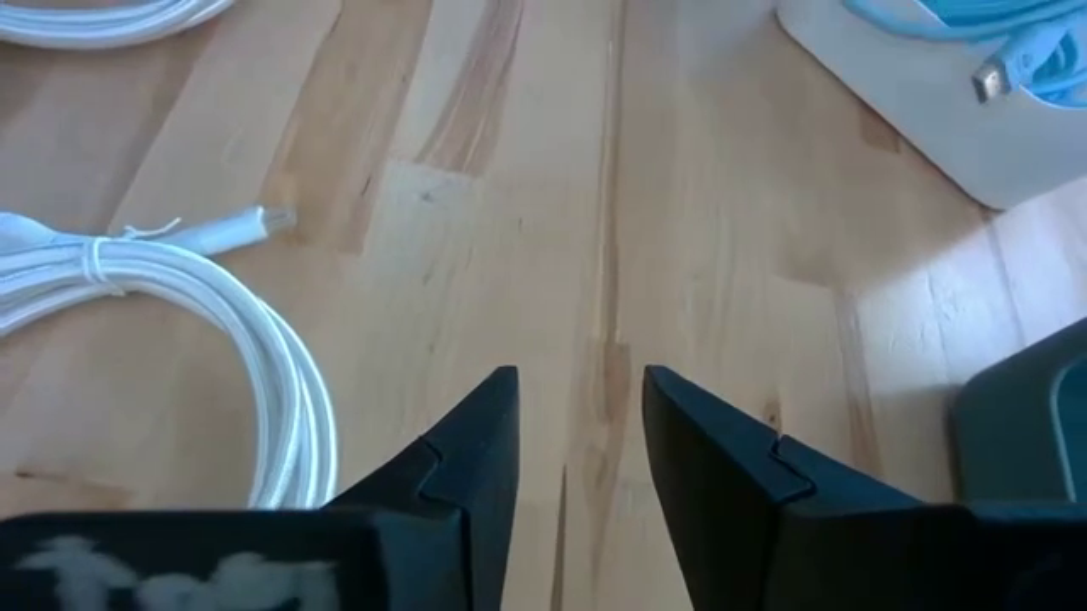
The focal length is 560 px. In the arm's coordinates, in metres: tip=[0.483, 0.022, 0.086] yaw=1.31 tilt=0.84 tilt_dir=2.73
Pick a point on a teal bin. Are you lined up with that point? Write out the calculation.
Teal bin: pixel (1021, 404)
Going straight down, the gripper lands at: (526, 477)
Gap right in the image ≈ 0.176 m
Gap up in the image ≈ 0.024 m
Image right, in the arm's axes = (cos(yaw), sin(yaw)) = (cos(1.31), sin(1.31)) = (0.258, 0.966)
Image up, in the arm's axes = (-sin(yaw), cos(yaw)) = (-0.966, 0.258)
Move = gap right × image right + gap up × image up = 0.176 × (0.258, 0.966) + 0.024 × (-0.966, 0.258) = (0.022, 0.176) m
Target = tip + move = (0.483, 0.022) + (0.022, 0.176) = (0.505, 0.198) m
Length of the move = √(0.022² + 0.176²) = 0.177 m
Lined up (within 0.02 m)? 0.177 ≥ 0.02, so no
